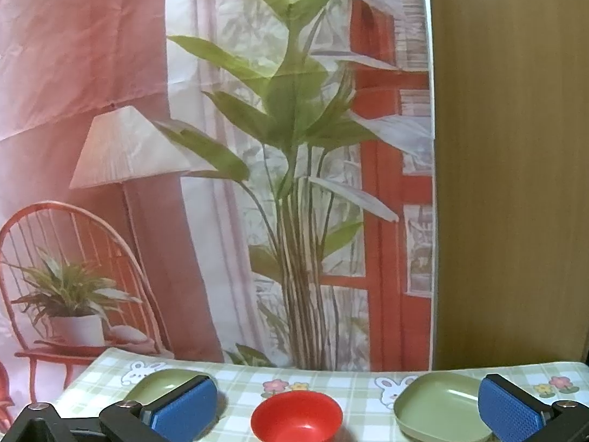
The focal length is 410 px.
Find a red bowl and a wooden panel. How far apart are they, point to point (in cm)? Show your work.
Red bowl: at (296, 425), depth ~ 52.7 cm
Wooden panel: at (518, 149), depth ~ 56.8 cm
Gap across the image ~ 52.4 cm
Depth gap = 56.8 - 52.7 = 4.1 cm
Distance = sqrt(gap across the image**2 + depth gap**2) = sqrt(52.4**2 + 4.1**2) = 52.6 cm
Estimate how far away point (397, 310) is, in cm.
66.3
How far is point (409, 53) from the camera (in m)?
0.506
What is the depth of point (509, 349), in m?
0.693
